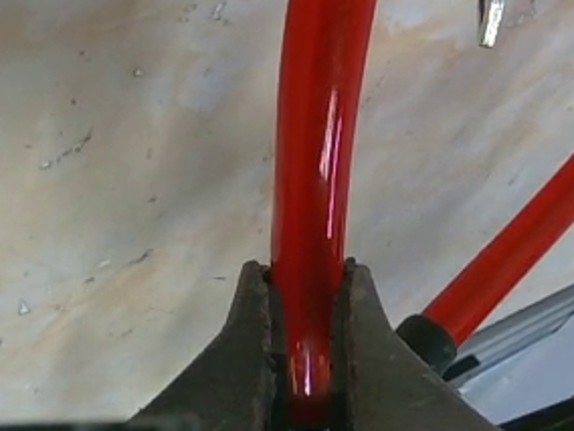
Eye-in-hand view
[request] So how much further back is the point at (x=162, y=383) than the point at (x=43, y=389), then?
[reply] Just about 53 millimeters.
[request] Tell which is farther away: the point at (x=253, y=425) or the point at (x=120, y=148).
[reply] The point at (x=120, y=148) is further.
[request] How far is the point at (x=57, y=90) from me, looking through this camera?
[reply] 141 millimeters from the camera.
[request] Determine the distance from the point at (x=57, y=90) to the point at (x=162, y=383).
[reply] 162 millimeters or so.
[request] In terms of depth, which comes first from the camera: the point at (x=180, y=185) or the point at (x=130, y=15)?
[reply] The point at (x=130, y=15).
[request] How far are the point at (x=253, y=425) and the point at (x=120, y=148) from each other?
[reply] Best guess: 99 millimeters.
